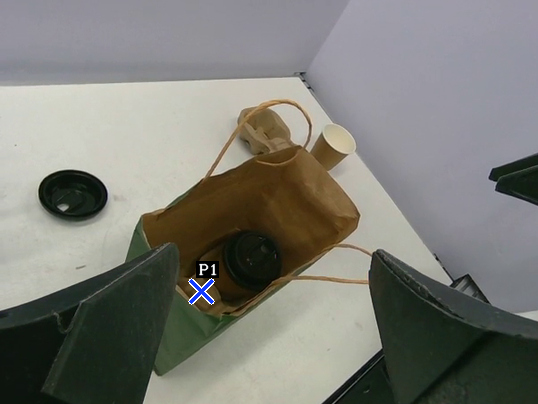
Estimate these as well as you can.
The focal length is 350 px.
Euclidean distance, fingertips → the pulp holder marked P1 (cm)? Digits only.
38.1
